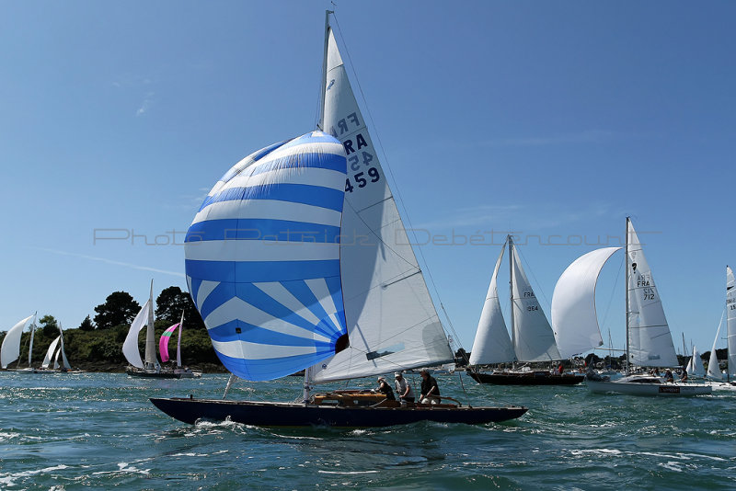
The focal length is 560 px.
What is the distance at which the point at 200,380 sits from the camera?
196 feet

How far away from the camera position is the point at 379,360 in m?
16.8

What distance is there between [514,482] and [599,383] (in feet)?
90.3

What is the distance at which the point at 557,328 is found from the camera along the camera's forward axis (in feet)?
148

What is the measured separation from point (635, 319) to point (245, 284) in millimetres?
32353

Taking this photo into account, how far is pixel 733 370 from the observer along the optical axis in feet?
142

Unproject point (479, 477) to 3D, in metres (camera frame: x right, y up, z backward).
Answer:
(2.19, -4.54, -11.01)

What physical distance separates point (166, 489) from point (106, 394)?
27265mm

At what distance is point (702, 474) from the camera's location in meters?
11.7

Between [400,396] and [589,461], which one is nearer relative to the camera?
[589,461]

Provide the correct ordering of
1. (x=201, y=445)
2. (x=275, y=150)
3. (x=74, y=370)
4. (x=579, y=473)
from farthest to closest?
1. (x=74, y=370)
2. (x=275, y=150)
3. (x=201, y=445)
4. (x=579, y=473)

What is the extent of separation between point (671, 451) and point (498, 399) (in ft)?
58.9

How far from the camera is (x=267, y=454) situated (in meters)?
13.2

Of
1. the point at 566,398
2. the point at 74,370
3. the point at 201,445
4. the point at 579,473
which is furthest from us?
the point at 74,370

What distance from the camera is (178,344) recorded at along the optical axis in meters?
70.7

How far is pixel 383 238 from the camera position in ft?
57.7

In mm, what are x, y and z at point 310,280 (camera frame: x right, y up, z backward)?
(-1647, -1015, -16125)

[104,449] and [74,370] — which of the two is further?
[74,370]

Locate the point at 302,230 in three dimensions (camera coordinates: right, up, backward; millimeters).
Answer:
(-1886, 435, -16141)

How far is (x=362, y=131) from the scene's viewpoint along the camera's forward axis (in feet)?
59.7

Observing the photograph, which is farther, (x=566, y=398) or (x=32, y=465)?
(x=566, y=398)

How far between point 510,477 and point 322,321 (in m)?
6.88

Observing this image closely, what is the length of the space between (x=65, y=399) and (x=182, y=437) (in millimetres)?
19153
